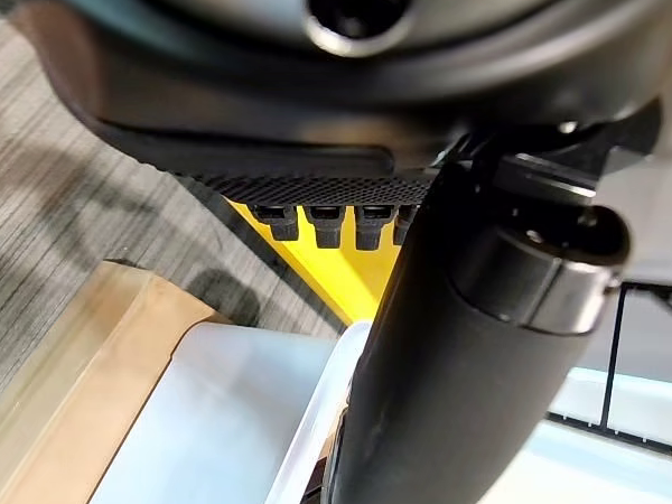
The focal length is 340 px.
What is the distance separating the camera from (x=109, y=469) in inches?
17.33

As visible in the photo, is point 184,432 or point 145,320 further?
point 145,320

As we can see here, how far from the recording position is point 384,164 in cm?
6.2

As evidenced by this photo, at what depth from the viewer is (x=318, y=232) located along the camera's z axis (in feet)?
0.604

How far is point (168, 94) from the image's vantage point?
0.053 metres

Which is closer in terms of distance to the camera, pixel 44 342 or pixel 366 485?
pixel 366 485

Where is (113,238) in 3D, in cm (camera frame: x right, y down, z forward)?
(-37.5, -2.2, 59.5)

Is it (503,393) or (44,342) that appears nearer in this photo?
(503,393)

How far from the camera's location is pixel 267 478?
31.7cm

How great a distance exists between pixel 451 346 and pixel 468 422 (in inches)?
0.72

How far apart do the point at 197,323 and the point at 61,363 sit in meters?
0.172

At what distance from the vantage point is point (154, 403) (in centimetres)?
46.4

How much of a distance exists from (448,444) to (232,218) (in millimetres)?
754

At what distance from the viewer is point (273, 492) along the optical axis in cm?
30.7

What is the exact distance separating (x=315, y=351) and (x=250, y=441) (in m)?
0.116

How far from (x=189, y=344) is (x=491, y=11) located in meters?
0.534

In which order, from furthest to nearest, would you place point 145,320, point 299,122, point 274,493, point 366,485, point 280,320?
point 280,320 → point 145,320 → point 274,493 → point 366,485 → point 299,122

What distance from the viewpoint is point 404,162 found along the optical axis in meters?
0.062

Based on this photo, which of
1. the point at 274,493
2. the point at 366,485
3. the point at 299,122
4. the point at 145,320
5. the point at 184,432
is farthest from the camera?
the point at 145,320

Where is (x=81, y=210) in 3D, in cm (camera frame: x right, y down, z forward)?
(-40.0, -6.5, 55.7)

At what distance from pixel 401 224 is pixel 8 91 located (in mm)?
613

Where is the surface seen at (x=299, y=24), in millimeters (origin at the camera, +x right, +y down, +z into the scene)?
(-4, -28, 44)

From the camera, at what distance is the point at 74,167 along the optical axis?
1.801ft
